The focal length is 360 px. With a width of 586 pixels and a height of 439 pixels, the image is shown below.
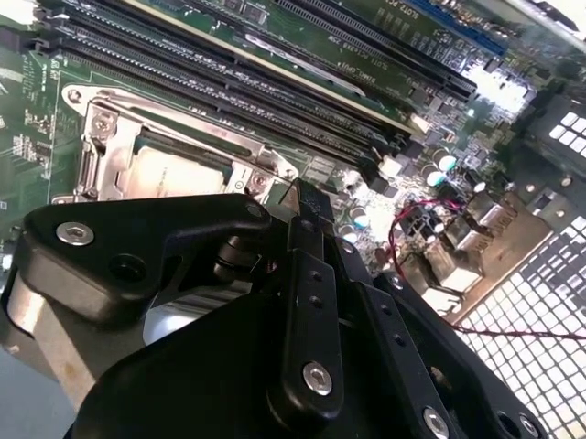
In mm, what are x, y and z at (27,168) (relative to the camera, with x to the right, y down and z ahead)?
(-118, -22, 160)

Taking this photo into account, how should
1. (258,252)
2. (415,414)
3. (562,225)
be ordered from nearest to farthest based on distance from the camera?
(415,414) < (258,252) < (562,225)

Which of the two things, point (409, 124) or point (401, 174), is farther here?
point (401, 174)

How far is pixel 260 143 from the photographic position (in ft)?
0.533

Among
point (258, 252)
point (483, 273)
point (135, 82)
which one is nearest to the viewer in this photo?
point (258, 252)

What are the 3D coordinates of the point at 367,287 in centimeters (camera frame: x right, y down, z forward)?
(2.0, 1.8, 9.7)

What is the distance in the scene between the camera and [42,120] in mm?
148

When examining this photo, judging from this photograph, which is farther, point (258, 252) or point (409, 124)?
point (409, 124)

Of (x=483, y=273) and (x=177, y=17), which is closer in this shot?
(x=177, y=17)

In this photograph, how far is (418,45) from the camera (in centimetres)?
14.5

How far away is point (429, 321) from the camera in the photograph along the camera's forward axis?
4.03 inches

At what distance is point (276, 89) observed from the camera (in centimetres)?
14.7

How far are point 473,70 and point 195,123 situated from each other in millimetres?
121

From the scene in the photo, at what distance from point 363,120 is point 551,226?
0.102 metres

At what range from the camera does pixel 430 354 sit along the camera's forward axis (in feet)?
0.313

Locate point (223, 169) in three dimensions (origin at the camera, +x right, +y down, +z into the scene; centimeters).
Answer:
(-3.1, -2.2, 16.3)

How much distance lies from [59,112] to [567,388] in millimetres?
234

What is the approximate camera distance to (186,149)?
0.157 m

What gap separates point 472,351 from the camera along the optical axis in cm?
9.6

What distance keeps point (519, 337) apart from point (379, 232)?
8.2cm

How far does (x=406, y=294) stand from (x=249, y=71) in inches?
3.98

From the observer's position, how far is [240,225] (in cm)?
10.1

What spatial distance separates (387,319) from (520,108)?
138 mm
